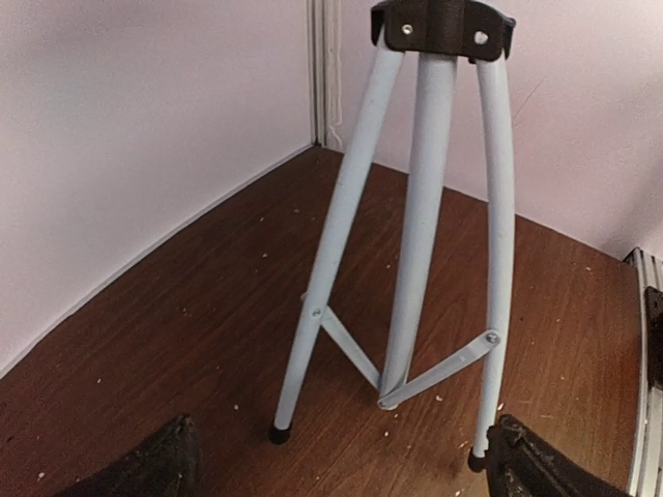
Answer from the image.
Would going 20 centimeters forward leave the gripper's fingertips short of the tripod seen at (445, 30)?
No
Give the horizontal direction the thin white rod seen at (493, 82) has to move in to be centred in the image.
left
Hey, the gripper's getting a bit close to the tripod seen at (445, 30) — which way should it scoot sideways to line up?
right
